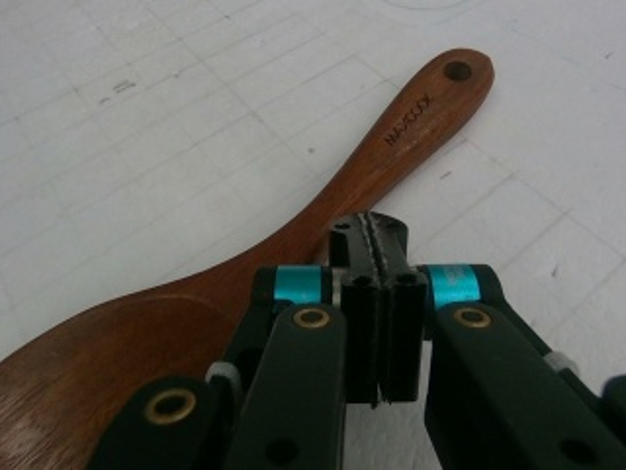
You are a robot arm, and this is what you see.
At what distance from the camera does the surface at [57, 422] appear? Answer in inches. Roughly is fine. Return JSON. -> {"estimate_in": 3}
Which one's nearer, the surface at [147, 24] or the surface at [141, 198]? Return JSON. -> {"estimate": "surface at [141, 198]"}
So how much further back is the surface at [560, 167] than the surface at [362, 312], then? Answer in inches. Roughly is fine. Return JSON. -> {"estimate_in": 2}
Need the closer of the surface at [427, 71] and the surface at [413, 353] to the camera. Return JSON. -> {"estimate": "surface at [413, 353]"}
